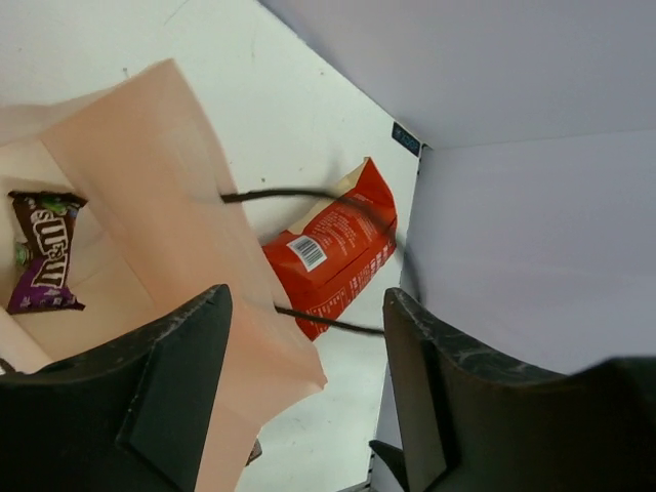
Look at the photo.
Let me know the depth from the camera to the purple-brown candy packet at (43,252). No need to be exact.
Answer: 35 centimetres from the camera.
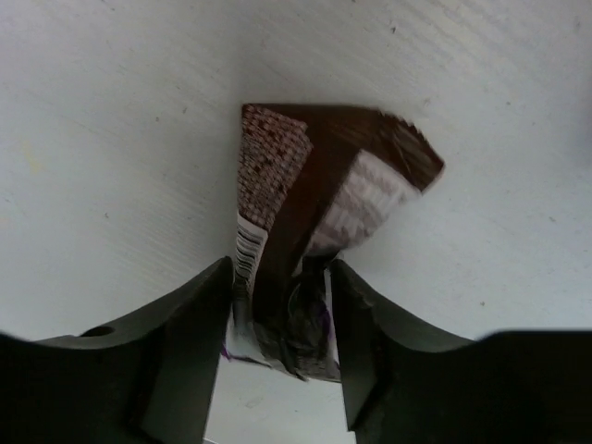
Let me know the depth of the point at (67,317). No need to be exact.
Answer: 18 centimetres from the camera.
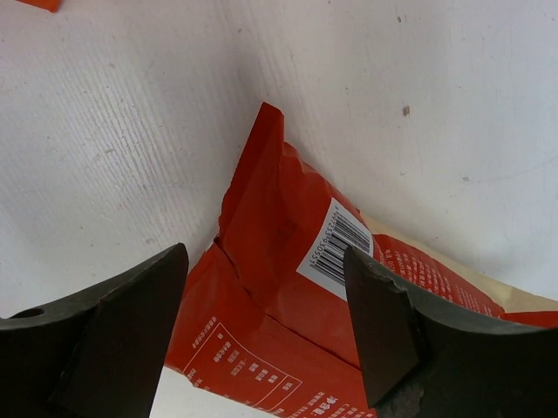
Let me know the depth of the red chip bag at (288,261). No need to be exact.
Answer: 17 centimetres from the camera.
